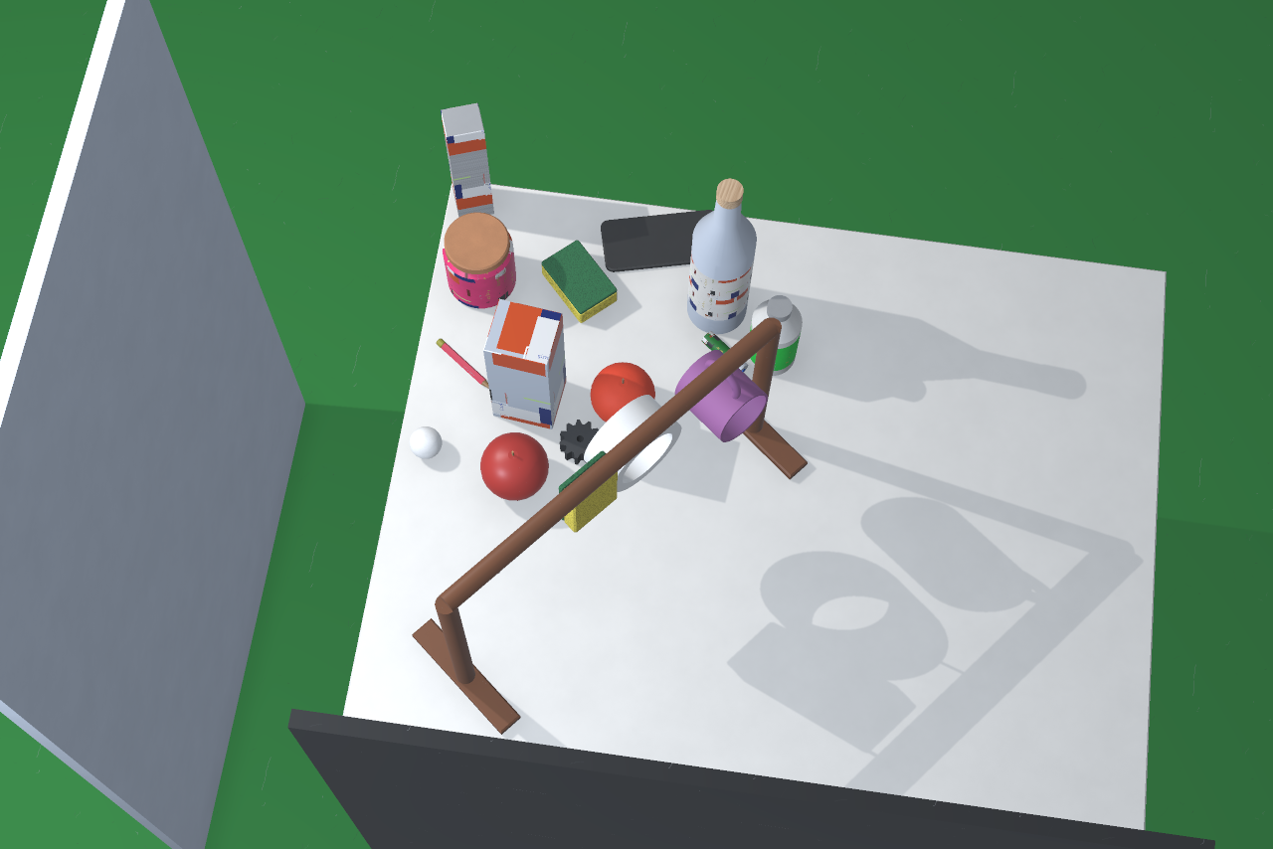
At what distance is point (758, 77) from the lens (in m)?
3.581

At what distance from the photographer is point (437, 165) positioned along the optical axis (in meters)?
3.501

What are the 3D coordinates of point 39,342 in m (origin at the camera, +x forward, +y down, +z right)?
(1.998, -0.087, -0.632)

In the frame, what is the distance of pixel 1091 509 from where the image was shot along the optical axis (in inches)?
90.72

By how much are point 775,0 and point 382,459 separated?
1191mm

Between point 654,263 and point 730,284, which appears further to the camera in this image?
point 654,263

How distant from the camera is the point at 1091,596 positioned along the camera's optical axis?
226.2 centimetres

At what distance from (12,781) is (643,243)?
144.8cm

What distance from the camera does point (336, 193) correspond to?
3.476m

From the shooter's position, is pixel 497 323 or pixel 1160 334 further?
pixel 1160 334

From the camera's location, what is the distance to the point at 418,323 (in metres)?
3.377

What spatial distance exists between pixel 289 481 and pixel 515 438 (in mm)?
1105

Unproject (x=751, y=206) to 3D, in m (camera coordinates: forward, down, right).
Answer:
(3.475, -0.402, 0.212)

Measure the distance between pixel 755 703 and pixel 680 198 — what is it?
58.06 inches

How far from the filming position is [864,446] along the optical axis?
2.333 metres

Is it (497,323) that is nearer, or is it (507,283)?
(497,323)

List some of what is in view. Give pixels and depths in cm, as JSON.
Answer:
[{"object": "bottle", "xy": [721, 263], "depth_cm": 221.4}, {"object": "phone", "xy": [649, 241], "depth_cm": 242.9}]

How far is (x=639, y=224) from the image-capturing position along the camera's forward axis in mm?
2438
